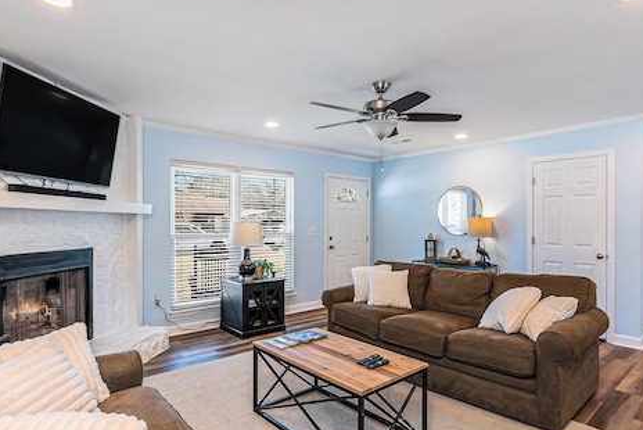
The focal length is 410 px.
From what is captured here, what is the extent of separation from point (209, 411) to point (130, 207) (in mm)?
2253

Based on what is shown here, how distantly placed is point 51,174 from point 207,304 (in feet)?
7.69

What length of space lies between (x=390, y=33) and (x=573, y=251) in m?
3.61

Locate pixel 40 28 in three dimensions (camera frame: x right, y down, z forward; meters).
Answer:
(-1.67, -1.10, 2.50)

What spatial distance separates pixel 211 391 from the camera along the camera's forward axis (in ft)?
10.3

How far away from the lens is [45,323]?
3.56m

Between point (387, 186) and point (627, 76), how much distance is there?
393 cm

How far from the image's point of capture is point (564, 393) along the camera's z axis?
8.17 feet

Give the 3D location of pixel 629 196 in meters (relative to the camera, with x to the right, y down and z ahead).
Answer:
(3.28, -0.19, 4.26)

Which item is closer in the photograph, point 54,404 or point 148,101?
point 54,404

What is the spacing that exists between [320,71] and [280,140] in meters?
2.54

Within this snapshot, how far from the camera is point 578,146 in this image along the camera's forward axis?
461 cm

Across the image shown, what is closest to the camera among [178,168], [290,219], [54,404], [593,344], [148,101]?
[54,404]

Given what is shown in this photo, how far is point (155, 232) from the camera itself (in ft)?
15.2

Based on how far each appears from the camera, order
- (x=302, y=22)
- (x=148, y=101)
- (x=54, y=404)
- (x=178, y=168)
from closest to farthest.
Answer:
(x=54, y=404) < (x=302, y=22) < (x=148, y=101) < (x=178, y=168)

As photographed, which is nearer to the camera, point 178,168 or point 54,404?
point 54,404

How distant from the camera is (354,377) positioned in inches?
86.4

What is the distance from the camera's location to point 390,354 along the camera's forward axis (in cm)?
256

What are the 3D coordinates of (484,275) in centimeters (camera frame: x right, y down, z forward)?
(145, 54, 357)

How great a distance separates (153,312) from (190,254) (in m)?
0.78

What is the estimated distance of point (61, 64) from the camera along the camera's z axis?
3.05 m

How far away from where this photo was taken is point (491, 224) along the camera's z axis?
527cm
